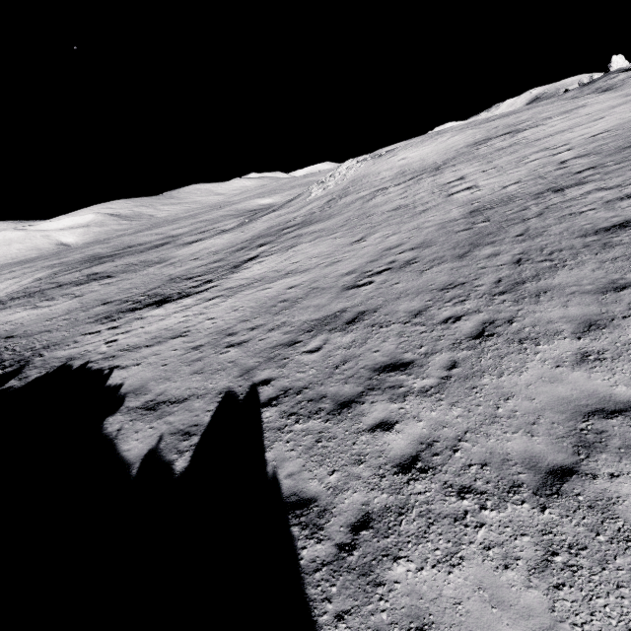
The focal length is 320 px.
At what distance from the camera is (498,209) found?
1494 cm

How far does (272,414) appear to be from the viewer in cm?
812

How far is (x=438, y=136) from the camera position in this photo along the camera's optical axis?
36.5 metres

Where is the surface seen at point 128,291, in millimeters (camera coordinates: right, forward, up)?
(-16526, 27906, 2137)

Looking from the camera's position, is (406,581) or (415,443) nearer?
(406,581)

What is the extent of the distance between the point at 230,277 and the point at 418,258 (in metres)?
13.6

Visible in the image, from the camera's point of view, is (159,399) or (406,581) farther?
(159,399)

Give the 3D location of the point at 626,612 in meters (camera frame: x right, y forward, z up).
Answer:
(3.43, 3.48, -3.28)

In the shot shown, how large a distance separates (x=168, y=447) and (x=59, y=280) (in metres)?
47.8

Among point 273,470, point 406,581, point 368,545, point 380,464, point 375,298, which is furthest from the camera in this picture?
point 375,298

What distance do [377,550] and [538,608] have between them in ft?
6.56

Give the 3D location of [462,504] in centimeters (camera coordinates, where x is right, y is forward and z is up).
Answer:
(230, 493, -295)

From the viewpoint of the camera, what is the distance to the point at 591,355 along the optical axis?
6469 millimetres

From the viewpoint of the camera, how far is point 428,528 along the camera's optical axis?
4793mm

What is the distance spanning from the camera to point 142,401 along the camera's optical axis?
1063 centimetres

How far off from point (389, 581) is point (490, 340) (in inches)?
225

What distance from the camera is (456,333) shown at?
336 inches

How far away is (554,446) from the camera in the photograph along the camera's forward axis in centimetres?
523

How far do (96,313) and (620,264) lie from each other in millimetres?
29122

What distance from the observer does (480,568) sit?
13.8ft

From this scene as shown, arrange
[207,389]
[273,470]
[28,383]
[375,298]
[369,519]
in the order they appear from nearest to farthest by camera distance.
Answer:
[369,519], [273,470], [207,389], [375,298], [28,383]

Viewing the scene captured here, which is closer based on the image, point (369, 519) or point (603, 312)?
point (369, 519)

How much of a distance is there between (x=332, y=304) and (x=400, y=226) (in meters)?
8.33
